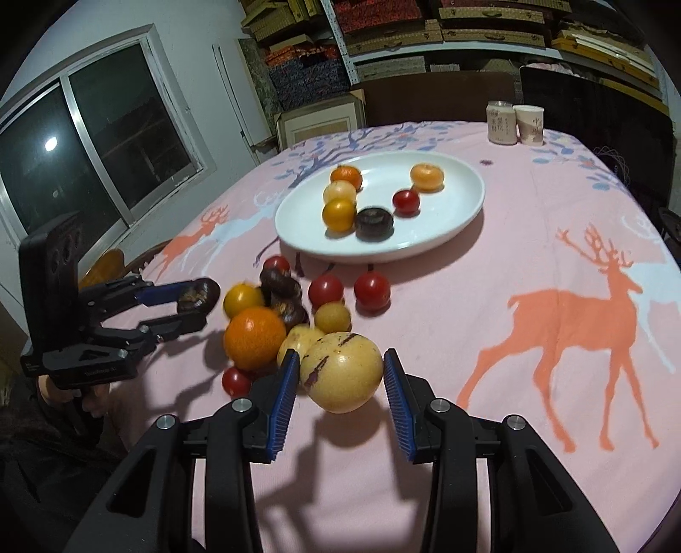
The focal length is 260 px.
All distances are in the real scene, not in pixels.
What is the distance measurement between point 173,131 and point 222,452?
1.717m

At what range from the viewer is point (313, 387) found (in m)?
0.111

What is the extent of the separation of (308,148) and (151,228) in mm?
1006

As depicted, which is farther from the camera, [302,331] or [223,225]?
[223,225]

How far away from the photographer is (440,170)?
294 millimetres

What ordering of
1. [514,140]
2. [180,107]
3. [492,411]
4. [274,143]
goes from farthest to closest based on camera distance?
[274,143] → [180,107] → [514,140] → [492,411]

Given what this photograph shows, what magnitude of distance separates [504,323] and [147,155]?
168.7 centimetres

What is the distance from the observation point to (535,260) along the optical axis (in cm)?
19.5

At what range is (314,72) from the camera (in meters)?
1.239

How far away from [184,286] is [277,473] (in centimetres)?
17.0

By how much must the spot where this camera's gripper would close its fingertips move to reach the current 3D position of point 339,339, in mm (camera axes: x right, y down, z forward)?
(-2, -14, -9)

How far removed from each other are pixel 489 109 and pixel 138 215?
1540 millimetres

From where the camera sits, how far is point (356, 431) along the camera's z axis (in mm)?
149

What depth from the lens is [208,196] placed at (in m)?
1.338

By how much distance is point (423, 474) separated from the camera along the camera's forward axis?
0.117 meters

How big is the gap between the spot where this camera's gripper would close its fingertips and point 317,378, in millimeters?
23

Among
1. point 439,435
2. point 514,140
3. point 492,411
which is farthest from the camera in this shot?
point 514,140

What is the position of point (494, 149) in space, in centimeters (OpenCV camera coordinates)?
(29.7, -27.4, 39.5)

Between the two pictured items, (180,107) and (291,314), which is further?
(180,107)

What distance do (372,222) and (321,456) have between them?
0.212 meters

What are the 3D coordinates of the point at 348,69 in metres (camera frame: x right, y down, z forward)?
(0.035, -1.269, 1.110)

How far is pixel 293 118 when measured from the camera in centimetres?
141.6

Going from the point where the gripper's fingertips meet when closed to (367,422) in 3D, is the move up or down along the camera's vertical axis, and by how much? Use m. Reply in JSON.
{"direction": "down", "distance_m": 0.048}

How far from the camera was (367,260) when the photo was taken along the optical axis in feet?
0.757

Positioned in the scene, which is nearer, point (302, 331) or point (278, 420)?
point (278, 420)

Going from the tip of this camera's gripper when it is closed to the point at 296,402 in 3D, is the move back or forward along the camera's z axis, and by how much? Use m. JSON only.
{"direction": "forward", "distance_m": 0.045}

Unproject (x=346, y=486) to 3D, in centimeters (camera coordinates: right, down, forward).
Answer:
(0.2, 11.6, 12.3)
